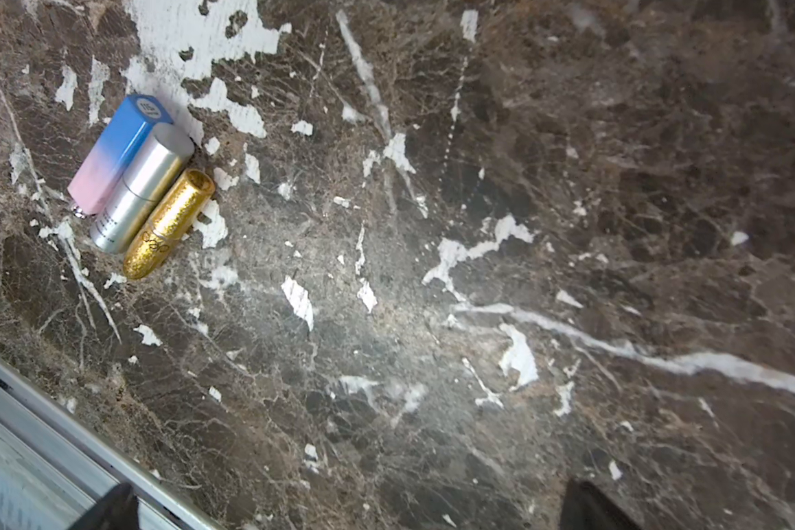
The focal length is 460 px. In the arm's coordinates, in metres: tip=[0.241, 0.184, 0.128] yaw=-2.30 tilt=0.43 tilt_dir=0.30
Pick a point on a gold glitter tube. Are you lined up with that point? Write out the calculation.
Gold glitter tube: pixel (169, 225)
Spot straight below the gripper: (453, 260)
Gap right in the image ≈ -0.144 m
Gap up in the image ≈ 0.002 m
Image right, in the arm's axes = (cos(yaw), sin(yaw)) = (cos(-2.30), sin(-2.30)) = (-0.666, -0.746)
Image up, in the arm's axes = (-sin(yaw), cos(yaw)) = (0.746, -0.666)
Move = gap right × image right + gap up × image up = -0.144 × (-0.666, -0.746) + 0.002 × (0.746, -0.666) = (0.097, 0.106) m
New position = tip + move = (0.241, 0.184) + (0.097, 0.106) = (0.338, 0.290) m
Length of the move = √(0.097² + 0.106²) = 0.144 m
Lined up (within 0.02 m)? 0.144 ≥ 0.02, so no
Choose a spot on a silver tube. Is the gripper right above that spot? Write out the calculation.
Silver tube: pixel (145, 190)
Spot straight below the gripper: (453, 260)
Gap right in the image ≈ -0.155 m
Gap up in the image ≈ 0.020 m
Image right, in the arm's axes = (cos(yaw), sin(yaw)) = (cos(-2.30), sin(-2.30)) = (-0.666, -0.746)
Image up, in the arm's axes = (-sin(yaw), cos(yaw)) = (0.746, -0.666)
Move = gap right × image right + gap up × image up = -0.155 × (-0.666, -0.746) + 0.020 × (0.746, -0.666) = (0.118, 0.102) m
New position = tip + move = (0.241, 0.184) + (0.118, 0.102) = (0.359, 0.286) m
Length of the move = √(0.118² + 0.102²) = 0.156 m
Lined up (within 0.02 m)? 0.156 ≥ 0.02, so no
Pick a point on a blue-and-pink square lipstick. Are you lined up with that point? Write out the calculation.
Blue-and-pink square lipstick: pixel (120, 154)
Spot straight below the gripper: (453, 260)
Gap right in the image ≈ -0.171 m
Gap up in the image ≈ 0.036 m
Image right, in the arm's axes = (cos(yaw), sin(yaw)) = (cos(-2.30), sin(-2.30)) = (-0.666, -0.746)
Image up, in the arm's axes = (-sin(yaw), cos(yaw)) = (0.746, -0.666)
Move = gap right × image right + gap up × image up = -0.171 × (-0.666, -0.746) + 0.036 × (0.746, -0.666) = (0.141, 0.104) m
New position = tip + move = (0.241, 0.184) + (0.141, 0.104) = (0.382, 0.288) m
Length of the move = √(0.141² + 0.104²) = 0.175 m
Lined up (within 0.02 m)? 0.175 ≥ 0.02, so no
